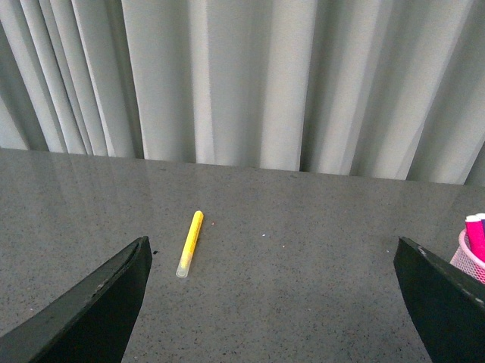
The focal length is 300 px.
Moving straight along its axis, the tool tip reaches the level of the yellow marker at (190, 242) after 26 centimeters.
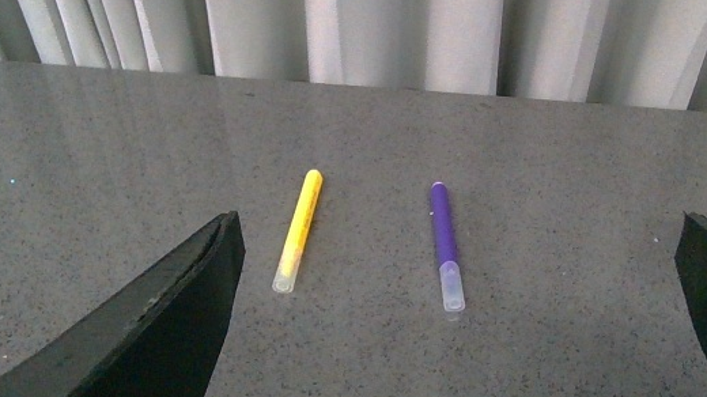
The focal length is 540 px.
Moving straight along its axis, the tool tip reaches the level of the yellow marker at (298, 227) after 26 centimeters.
